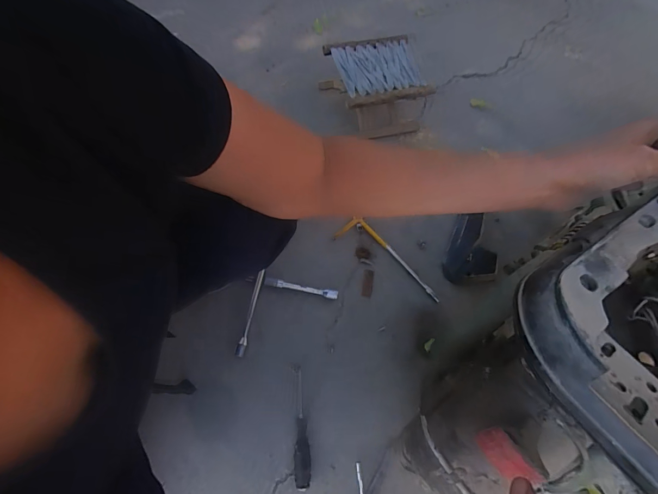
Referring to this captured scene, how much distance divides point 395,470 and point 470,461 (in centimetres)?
34.5

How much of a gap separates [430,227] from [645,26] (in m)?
1.092

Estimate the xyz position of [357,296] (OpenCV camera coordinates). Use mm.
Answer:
(65, 112, 786)

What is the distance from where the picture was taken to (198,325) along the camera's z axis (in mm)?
699

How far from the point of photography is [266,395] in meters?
0.687

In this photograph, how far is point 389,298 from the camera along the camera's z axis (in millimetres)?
786

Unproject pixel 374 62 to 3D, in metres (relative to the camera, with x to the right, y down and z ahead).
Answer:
(0.115, -0.466, 0.873)

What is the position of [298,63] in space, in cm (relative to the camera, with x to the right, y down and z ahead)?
(-8.3, -50.2, 94.9)

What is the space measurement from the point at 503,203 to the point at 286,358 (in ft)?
1.775

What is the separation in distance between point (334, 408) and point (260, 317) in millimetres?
238

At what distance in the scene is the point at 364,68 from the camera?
0.880 m

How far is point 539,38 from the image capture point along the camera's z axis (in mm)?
1196

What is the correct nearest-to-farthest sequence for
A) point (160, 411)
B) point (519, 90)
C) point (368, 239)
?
point (160, 411) < point (368, 239) < point (519, 90)

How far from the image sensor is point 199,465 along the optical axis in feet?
2.034

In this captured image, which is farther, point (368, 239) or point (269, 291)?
point (368, 239)

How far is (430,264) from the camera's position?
0.861 meters

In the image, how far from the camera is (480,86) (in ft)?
3.612

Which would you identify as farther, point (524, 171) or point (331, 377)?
point (331, 377)

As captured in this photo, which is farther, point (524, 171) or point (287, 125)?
point (287, 125)

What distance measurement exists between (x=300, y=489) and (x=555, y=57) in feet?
4.796

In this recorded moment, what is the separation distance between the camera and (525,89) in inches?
44.41

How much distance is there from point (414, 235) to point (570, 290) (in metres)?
0.656

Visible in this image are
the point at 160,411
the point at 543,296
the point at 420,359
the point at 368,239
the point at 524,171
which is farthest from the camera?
the point at 368,239
